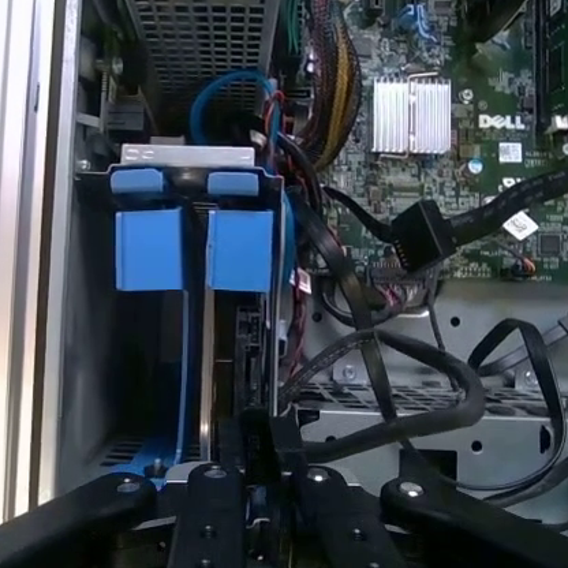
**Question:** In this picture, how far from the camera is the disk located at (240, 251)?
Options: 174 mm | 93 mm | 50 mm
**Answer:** 174 mm

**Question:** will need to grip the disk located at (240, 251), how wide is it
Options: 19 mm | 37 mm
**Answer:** 19 mm

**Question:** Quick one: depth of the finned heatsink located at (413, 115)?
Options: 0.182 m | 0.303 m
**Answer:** 0.303 m

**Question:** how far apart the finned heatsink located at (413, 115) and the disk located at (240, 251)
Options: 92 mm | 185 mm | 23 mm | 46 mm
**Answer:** 185 mm

